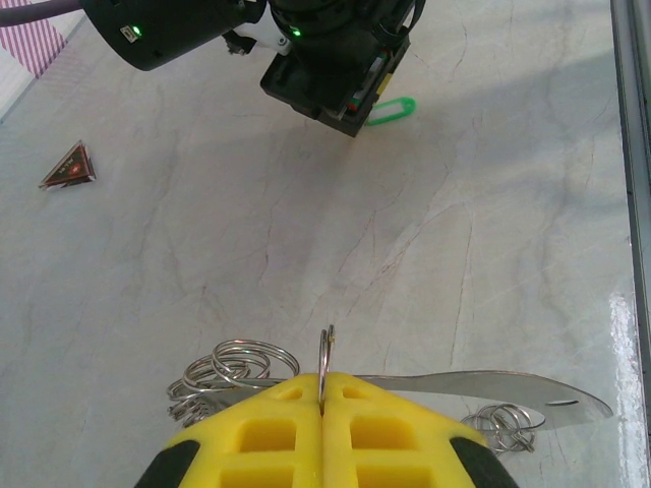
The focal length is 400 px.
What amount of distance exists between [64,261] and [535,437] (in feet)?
1.296

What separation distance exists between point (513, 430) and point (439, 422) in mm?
171

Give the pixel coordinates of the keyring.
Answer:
(326, 354)

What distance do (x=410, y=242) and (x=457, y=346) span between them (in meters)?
0.077

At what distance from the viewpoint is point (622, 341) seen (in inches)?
8.42

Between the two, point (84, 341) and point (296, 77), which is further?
point (84, 341)

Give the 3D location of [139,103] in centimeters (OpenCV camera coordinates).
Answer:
(-21.2, -16.8, 46.7)

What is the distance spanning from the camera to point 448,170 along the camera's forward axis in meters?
0.300

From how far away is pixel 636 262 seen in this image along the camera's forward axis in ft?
0.763

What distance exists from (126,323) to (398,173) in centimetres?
24.4

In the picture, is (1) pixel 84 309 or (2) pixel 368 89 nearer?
(2) pixel 368 89

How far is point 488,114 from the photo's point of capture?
0.315 meters

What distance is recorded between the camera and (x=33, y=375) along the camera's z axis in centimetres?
31.3

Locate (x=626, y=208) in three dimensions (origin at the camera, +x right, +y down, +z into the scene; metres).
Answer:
(0.192, -0.023, 0.248)

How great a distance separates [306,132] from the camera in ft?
1.191

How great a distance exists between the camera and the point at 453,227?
0.905 ft

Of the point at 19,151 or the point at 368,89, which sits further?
the point at 19,151

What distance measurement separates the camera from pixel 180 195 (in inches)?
14.50
